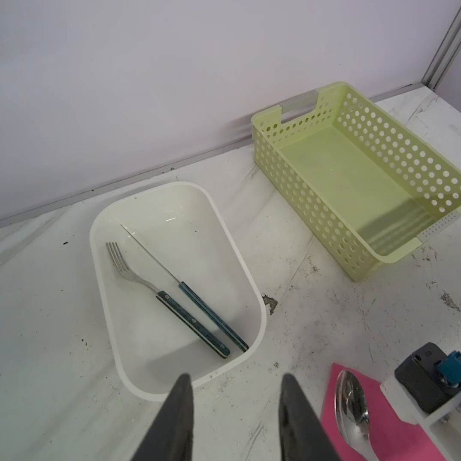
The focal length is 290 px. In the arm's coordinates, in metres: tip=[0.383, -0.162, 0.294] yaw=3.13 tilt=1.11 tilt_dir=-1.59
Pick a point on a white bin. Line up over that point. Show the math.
White bin: at (238, 258)
Spot straight below the gripper: (236, 440)
Error right in the image ≈ 0.004 m
Error up in the image ≈ 0.169 m
Image right, in the arm's axes = (cos(yaw), sin(yaw)) = (cos(3.13), sin(3.13)) = (-1.000, 0.012)
Image up, in the arm's axes = (-sin(yaw), cos(yaw)) = (-0.012, -1.000)
Move = error right * image right + error up * image up = 0.004 * (-1.000, 0.012) + 0.169 * (-0.012, -1.000) = (-0.006, -0.169) m
Target = tip + move = (0.383, -0.162) + (-0.006, -0.169) = (0.377, -0.331) m
Length of the move = sqrt((-0.006)^2 + (-0.169)^2) = 0.169 m
Lined up before the move (within 0.02 m)? 0.169 >= 0.02, so no
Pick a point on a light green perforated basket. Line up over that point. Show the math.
Light green perforated basket: at (303, 186)
Spot straight below the gripper: (236, 440)
Error right in the image ≈ 0.098 m
Error up in the image ≈ 0.276 m
Image right, in the arm's axes = (cos(yaw), sin(yaw)) = (cos(3.13), sin(3.13)) = (-1.000, 0.012)
Image up, in the arm's axes = (-sin(yaw), cos(yaw)) = (-0.012, -1.000)
Move = error right * image right + error up * image up = 0.098 * (-1.000, 0.012) + 0.276 * (-0.012, -1.000) = (-0.101, -0.275) m
Target = tip + move = (0.383, -0.162) + (-0.101, -0.275) = (0.282, -0.437) m
Length of the move = sqrt((-0.101)^2 + (-0.275)^2) = 0.293 m
Lined up before the move (within 0.02 m)? 0.293 >= 0.02, so no
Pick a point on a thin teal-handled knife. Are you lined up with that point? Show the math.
Thin teal-handled knife: at (192, 296)
Spot straight below the gripper: (236, 440)
Error right in the image ≈ -0.056 m
Error up in the image ≈ 0.143 m
Image right, in the arm's axes = (cos(yaw), sin(yaw)) = (cos(3.13), sin(3.13)) = (-1.000, 0.012)
Image up, in the arm's axes = (-sin(yaw), cos(yaw)) = (-0.012, -1.000)
Move = error right * image right + error up * image up = -0.056 * (-1.000, 0.012) + 0.143 * (-0.012, -1.000) = (0.054, -0.144) m
Target = tip + move = (0.383, -0.162) + (0.054, -0.144) = (0.437, -0.306) m
Length of the move = sqrt(0.054^2 + (-0.144)^2) = 0.154 m
Lined up (within 0.02 m)? 0.154 >= 0.02, so no
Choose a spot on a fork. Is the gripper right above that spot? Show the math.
Fork: at (132, 276)
Spot straight below the gripper: (236, 440)
Error right in the image ≈ -0.142 m
Error up in the image ≈ 0.176 m
Image right, in the arm's axes = (cos(yaw), sin(yaw)) = (cos(3.13), sin(3.13)) = (-1.000, 0.012)
Image up, in the arm's axes = (-sin(yaw), cos(yaw)) = (-0.012, -1.000)
Move = error right * image right + error up * image up = -0.142 * (-1.000, 0.012) + 0.176 * (-0.012, -1.000) = (0.140, -0.178) m
Target = tip + move = (0.383, -0.162) + (0.140, -0.178) = (0.523, -0.340) m
Length of the move = sqrt(0.140^2 + (-0.178)^2) = 0.226 m
Lined up (within 0.02 m)? 0.226 >= 0.02, so no
